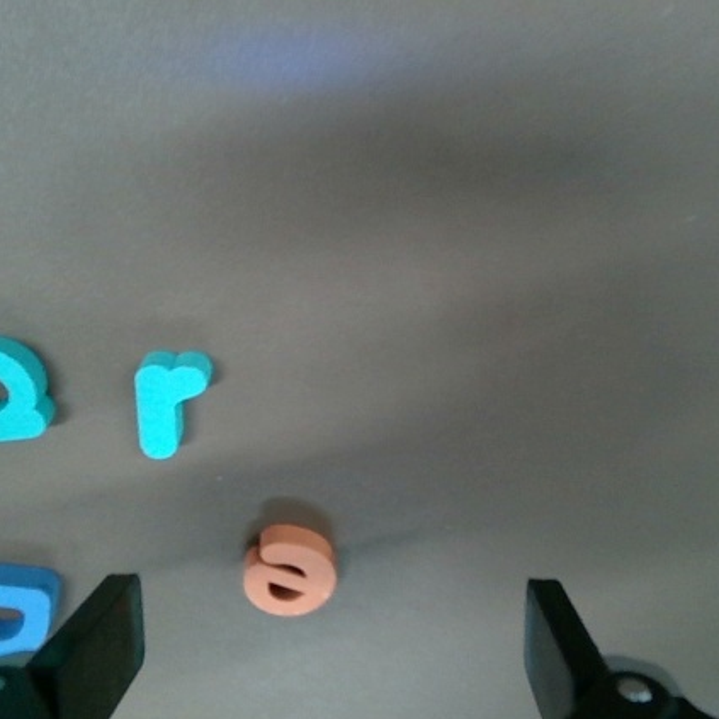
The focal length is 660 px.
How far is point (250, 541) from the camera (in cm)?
18.2
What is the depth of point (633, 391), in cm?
17.6
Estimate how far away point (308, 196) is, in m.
0.145
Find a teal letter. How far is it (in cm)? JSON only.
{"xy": [169, 378], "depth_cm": 15.1}
